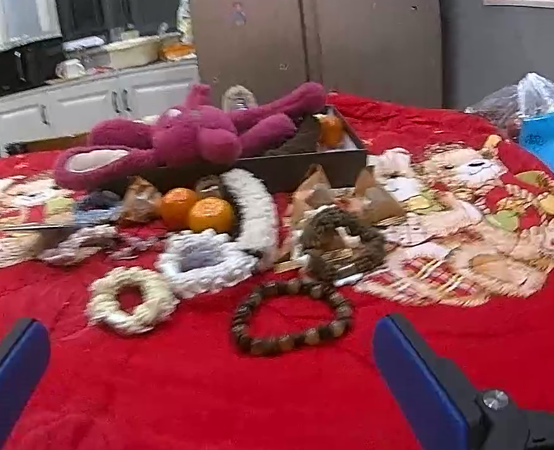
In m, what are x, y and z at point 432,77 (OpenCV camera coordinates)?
(0.590, -0.525, 1.282)

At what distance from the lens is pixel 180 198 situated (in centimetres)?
35.4

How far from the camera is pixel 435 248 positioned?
301 mm

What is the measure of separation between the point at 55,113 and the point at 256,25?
1232 millimetres

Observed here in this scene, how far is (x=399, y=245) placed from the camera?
1.024 feet

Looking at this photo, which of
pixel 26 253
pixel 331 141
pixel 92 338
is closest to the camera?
pixel 92 338

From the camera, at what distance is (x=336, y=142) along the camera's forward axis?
506mm

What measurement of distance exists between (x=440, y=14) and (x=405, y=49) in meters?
0.23

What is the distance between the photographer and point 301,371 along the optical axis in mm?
209

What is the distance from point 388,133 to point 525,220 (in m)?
0.27

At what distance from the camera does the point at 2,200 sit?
447 millimetres

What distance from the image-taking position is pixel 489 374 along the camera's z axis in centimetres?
18.9

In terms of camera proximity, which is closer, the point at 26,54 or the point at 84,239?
the point at 84,239

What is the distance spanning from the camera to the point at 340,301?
25.3 cm

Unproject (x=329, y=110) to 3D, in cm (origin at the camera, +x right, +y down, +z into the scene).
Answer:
(8.3, -17.2, 57.4)

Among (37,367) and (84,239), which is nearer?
(37,367)

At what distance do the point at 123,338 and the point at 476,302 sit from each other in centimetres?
24.0

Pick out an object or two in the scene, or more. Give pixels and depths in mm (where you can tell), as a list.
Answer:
- cream scrunchie (132, 300): 267 mm
- white-and-lilac scrunchie (208, 262)
- bead bracelet (290, 316)
- blanket (541, 383)
- oranges (198, 212): 336 mm
